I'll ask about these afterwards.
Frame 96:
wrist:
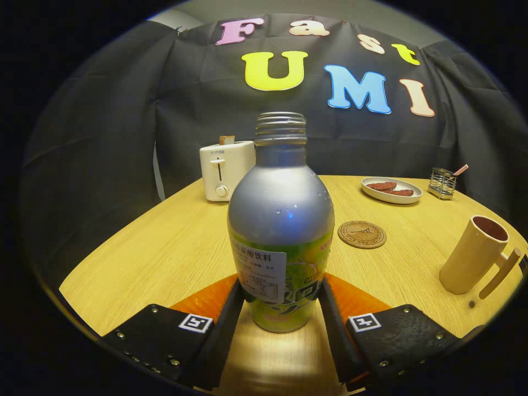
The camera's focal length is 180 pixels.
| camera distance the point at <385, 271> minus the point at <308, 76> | -40.8 cm |
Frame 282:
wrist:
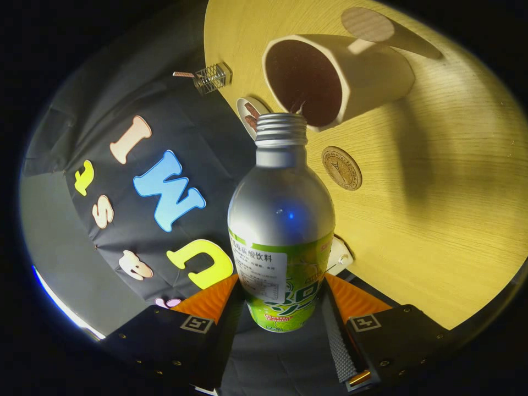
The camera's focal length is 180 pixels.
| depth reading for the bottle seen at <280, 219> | 8.1 cm |
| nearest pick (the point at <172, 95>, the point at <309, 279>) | The point at <309, 279> |
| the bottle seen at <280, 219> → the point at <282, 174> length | 2.6 cm |
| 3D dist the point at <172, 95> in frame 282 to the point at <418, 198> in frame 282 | 98.6 cm |
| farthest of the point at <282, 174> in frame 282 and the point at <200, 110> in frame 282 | The point at <200, 110> in frame 282 |
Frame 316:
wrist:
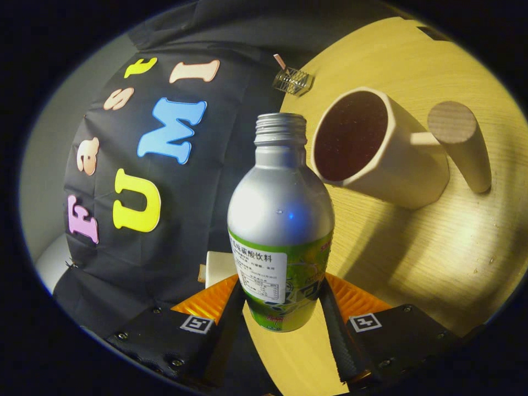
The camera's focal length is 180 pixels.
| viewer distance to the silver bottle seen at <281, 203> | 8.2 cm |
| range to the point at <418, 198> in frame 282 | 20.7 cm |
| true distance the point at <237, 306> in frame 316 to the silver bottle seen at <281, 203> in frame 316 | 9.5 cm |
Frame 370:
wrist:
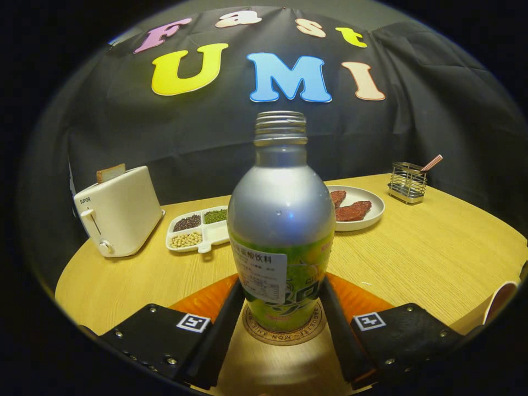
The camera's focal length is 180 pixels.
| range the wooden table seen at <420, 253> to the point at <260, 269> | 27.8 cm |
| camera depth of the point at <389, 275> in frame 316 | 16.4 cm |
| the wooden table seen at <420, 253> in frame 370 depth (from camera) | 19.5 cm |
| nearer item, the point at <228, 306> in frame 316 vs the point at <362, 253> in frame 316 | The point at <228, 306> in frame 316 |
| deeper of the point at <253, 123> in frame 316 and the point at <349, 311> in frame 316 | The point at <253, 123> in frame 316 |
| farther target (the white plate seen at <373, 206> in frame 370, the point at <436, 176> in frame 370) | The point at <436, 176> in frame 370 |
